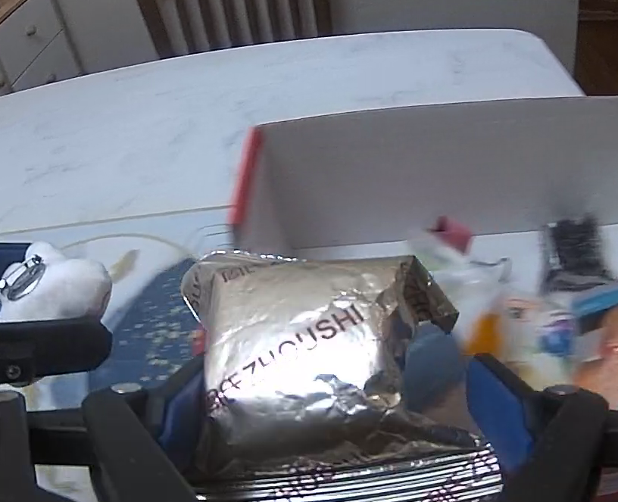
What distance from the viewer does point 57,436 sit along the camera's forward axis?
0.276 feet

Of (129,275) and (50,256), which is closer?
(50,256)

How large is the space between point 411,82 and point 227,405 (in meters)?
0.483

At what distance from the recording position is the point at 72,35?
1.311m

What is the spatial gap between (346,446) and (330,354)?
0.020 meters

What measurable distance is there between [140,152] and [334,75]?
217 millimetres

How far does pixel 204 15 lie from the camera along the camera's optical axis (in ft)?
4.097

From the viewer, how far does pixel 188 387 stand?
0.114m

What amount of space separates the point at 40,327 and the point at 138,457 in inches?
3.97

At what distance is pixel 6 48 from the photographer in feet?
3.451

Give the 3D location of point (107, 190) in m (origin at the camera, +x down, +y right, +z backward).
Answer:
(-0.056, -0.192, -0.509)

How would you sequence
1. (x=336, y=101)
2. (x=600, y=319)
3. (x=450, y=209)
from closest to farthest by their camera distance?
(x=600, y=319), (x=450, y=209), (x=336, y=101)

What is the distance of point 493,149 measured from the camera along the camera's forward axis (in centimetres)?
33.1

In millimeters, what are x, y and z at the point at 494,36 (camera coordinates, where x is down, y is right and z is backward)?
(-243, 209, -583)

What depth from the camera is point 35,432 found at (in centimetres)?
8.4

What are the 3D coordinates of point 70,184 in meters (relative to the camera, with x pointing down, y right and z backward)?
(-0.065, -0.241, -0.530)

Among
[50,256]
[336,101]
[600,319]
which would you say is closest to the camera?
[50,256]

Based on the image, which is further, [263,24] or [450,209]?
[263,24]

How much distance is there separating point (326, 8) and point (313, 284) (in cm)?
117.9

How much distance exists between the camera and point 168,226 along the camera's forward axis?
1.493ft

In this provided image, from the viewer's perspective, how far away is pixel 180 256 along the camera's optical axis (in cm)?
42.7

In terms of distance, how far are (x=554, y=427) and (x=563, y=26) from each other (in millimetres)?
1401

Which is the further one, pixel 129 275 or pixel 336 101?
pixel 336 101
